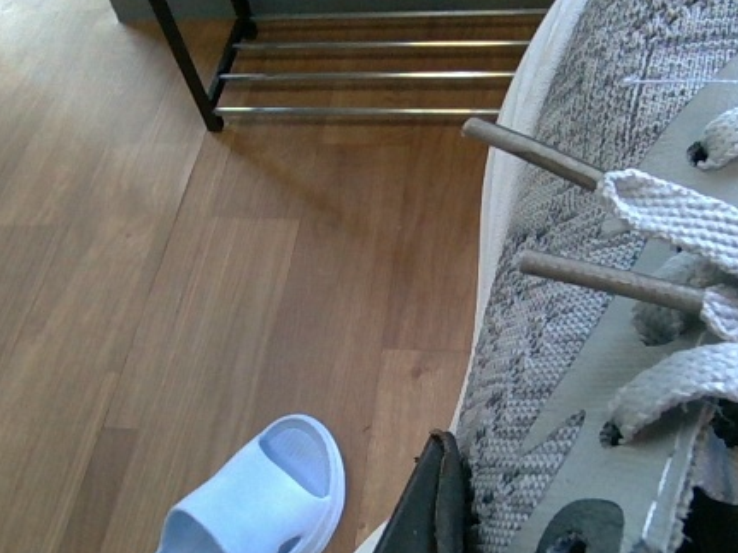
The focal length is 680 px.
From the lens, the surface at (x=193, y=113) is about 0.883 m away.
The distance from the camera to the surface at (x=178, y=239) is 0.762 m.
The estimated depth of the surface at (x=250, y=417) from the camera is 0.624 m.
